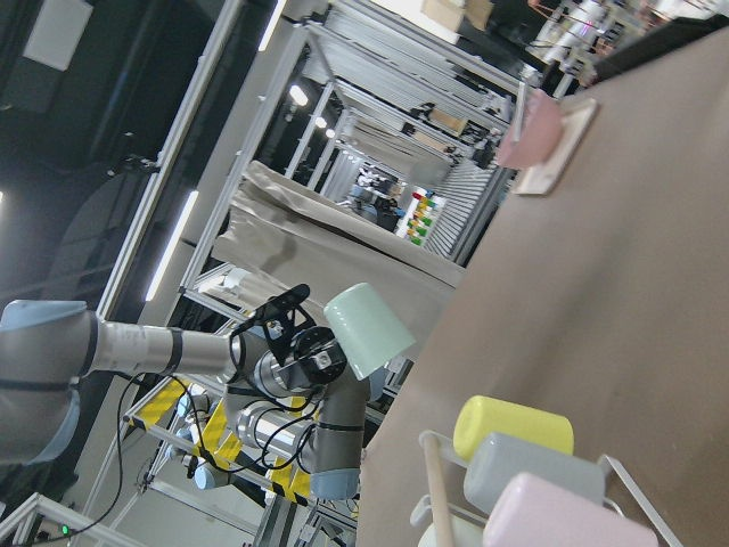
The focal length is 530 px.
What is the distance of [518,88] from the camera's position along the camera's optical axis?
4.549 ft

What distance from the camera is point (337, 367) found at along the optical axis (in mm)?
574

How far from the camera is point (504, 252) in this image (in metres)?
1.228

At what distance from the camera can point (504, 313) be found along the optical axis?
102.2cm

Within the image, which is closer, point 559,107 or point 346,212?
point 559,107

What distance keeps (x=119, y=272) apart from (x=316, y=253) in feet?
2.561

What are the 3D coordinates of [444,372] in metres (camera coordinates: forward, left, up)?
(1.225, -0.183, -0.233)

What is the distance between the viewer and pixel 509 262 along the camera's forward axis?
1.149 metres

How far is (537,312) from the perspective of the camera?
2.852 feet

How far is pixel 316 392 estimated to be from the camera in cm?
69.1

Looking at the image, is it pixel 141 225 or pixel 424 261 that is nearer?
pixel 141 225

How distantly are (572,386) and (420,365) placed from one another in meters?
0.866

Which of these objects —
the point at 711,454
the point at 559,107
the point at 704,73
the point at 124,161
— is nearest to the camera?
the point at 711,454

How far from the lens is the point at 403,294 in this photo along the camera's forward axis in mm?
2080

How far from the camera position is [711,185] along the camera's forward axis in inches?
22.55

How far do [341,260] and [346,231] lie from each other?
0.124m

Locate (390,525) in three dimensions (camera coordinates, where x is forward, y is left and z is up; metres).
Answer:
(1.075, -0.049, -0.519)

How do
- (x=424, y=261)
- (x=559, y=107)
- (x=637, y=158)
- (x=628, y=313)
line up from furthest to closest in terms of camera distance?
(x=424, y=261) → (x=559, y=107) → (x=637, y=158) → (x=628, y=313)

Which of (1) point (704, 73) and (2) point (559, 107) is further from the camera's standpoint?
(2) point (559, 107)

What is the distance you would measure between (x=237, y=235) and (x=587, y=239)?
5.238 ft

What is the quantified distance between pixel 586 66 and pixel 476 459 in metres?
1.048

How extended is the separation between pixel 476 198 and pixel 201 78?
112.6 cm

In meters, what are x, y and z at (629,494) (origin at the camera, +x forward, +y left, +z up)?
(0.465, -0.233, -0.197)
